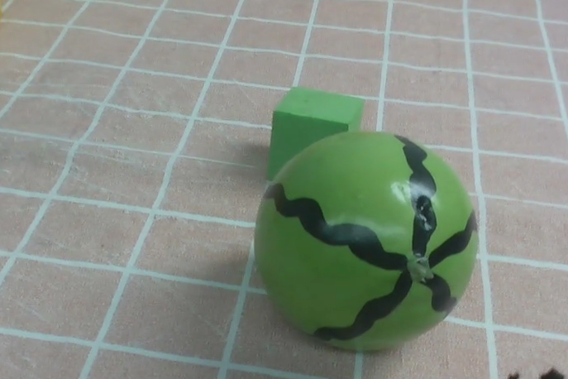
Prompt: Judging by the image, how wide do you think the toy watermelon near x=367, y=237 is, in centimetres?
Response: My estimate is 7.1 cm.

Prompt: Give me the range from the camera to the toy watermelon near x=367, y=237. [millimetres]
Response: Its depth is about 225 mm.

